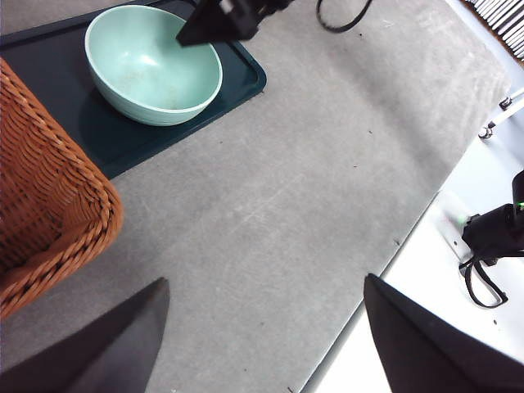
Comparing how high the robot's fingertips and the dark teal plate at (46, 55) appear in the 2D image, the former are lower.
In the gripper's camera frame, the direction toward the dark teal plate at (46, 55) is up.
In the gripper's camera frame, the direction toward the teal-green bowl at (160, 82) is up.
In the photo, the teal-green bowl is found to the left of the gripper.
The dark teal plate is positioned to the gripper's left.
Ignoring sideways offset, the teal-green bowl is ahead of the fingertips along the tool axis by 30.8 cm.
